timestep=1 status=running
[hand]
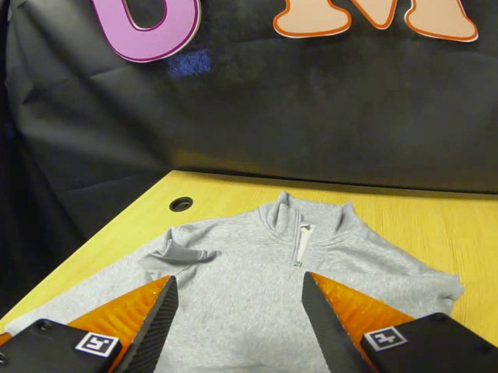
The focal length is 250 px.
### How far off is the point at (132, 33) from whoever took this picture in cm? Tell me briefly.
About 35.3 cm.

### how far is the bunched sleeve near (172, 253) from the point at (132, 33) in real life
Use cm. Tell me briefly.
About 45.8 cm.

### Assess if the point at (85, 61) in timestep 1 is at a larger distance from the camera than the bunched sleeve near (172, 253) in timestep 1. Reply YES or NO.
YES.

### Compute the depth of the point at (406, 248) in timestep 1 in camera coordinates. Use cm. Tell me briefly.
Around 31.6 cm.

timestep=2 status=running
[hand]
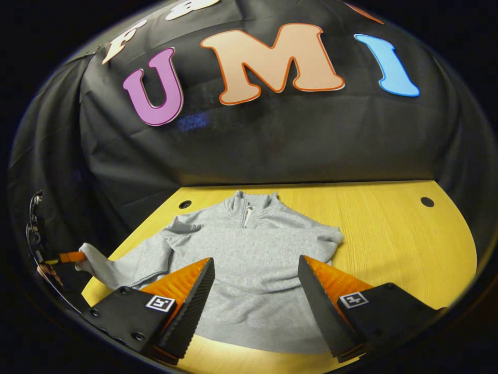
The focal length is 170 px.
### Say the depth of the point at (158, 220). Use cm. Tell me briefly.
56.0 cm from the camera.

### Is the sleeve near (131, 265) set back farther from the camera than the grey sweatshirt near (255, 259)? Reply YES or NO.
YES.

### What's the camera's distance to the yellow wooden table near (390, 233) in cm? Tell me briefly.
Roughly 25.9 cm.

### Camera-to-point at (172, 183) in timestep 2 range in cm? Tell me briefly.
69.4 cm from the camera.

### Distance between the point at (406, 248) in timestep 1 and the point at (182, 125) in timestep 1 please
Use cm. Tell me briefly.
roughly 49.1 cm

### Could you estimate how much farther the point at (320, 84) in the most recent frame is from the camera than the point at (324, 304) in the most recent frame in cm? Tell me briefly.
26.5 cm farther.

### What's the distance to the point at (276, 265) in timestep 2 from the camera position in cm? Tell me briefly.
It's about 26.0 cm away.

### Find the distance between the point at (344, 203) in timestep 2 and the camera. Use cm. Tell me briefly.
Estimated at 39.8 cm.

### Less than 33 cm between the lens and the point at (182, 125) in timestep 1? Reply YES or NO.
NO.

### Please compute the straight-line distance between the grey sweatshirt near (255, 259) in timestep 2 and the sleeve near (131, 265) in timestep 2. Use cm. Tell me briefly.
Looks like 36.0 cm.

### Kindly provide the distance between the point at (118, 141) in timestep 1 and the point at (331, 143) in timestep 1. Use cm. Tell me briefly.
It comes to 49.5 cm.

